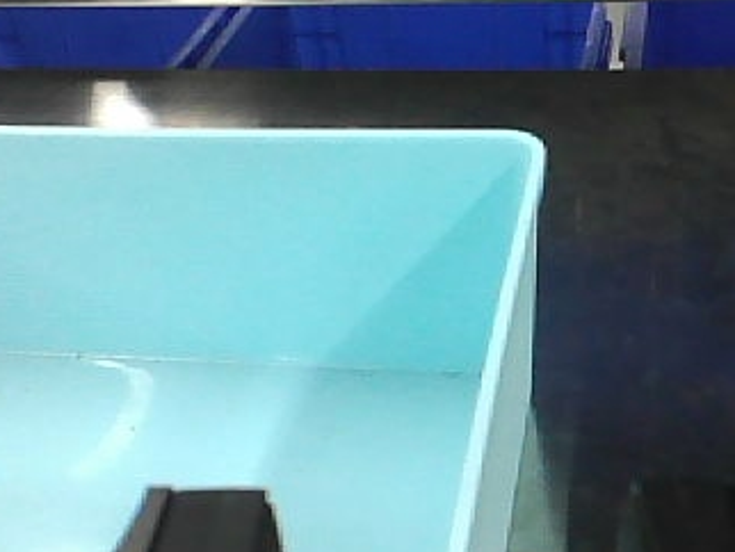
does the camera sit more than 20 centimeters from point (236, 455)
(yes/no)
Yes
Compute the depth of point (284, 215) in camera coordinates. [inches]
15.8 inches
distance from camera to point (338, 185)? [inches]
15.3 inches
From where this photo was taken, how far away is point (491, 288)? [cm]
39.9 centimeters
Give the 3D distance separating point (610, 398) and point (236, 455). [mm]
136 millimeters
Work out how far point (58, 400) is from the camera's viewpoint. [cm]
44.5 centimeters
